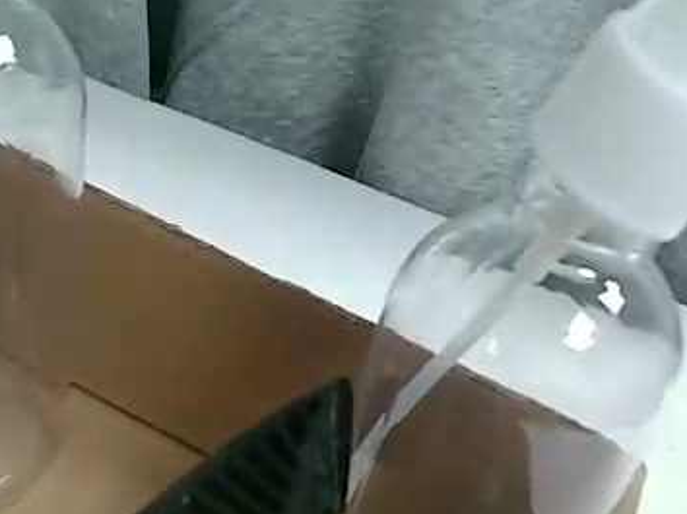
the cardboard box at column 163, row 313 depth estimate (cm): 24.8
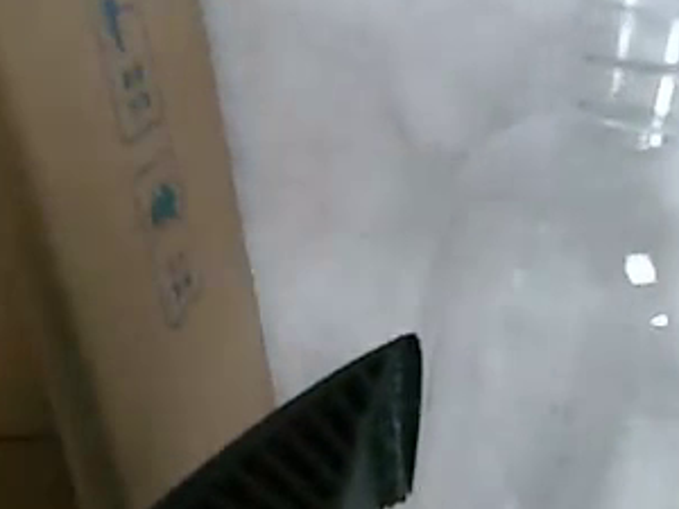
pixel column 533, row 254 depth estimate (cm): 15.0
